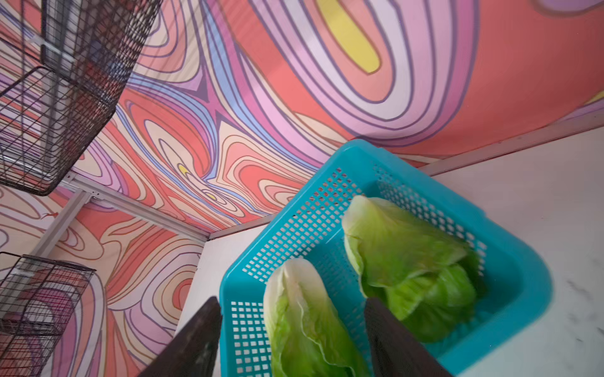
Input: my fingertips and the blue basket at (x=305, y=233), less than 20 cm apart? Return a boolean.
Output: false
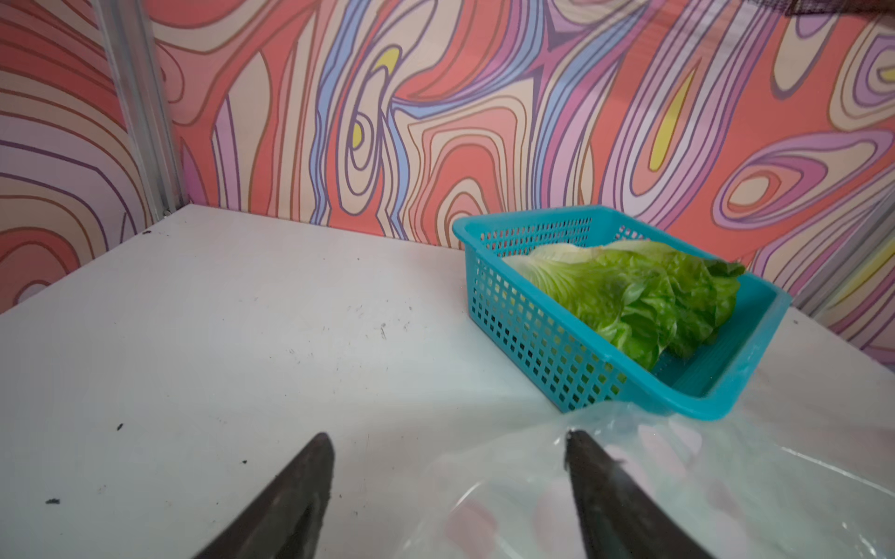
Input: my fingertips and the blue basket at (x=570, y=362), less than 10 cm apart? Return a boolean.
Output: false
